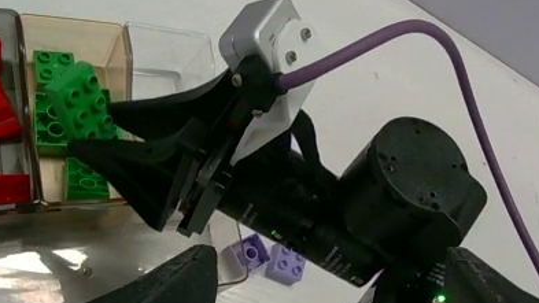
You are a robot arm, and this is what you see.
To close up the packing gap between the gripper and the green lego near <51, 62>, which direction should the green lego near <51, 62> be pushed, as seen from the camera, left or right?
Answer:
Right
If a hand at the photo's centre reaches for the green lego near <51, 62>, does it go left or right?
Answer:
Left
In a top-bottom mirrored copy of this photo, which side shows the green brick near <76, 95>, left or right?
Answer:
Left
